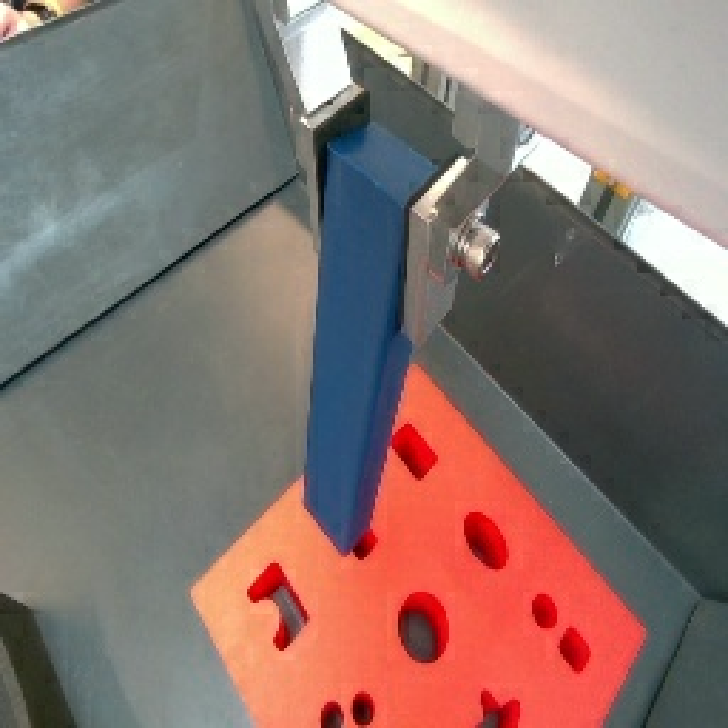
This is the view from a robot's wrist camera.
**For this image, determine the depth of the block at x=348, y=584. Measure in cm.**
31.4 centimetres

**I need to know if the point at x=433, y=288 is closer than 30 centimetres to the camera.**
yes

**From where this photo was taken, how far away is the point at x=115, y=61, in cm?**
46.7 centimetres

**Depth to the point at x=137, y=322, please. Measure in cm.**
46.7 centimetres

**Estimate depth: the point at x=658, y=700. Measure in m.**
0.325 metres

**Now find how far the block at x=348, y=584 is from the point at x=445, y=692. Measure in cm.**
8.1 centimetres

